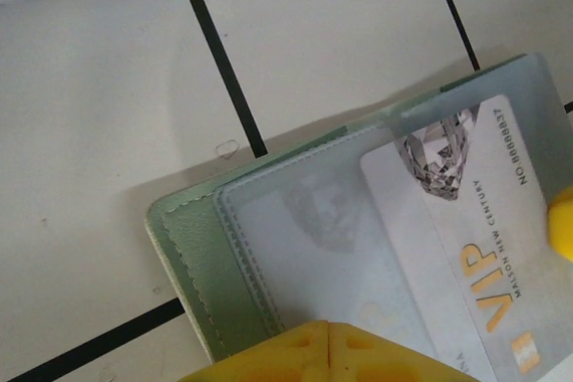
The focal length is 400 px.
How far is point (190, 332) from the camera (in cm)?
8.9
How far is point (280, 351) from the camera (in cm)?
7.6
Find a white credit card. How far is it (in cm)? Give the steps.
Location: (455, 187)
Edges: (430, 125), (534, 381)
Size in pixels = √((534 − 430)² + (381 − 125)²) = 276 px
Physical size ≈ 8.3 cm
Depth = focal length × physical size / size in pixels = 400 × 8.3 / 276 = 12.0 cm
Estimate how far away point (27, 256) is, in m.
0.077
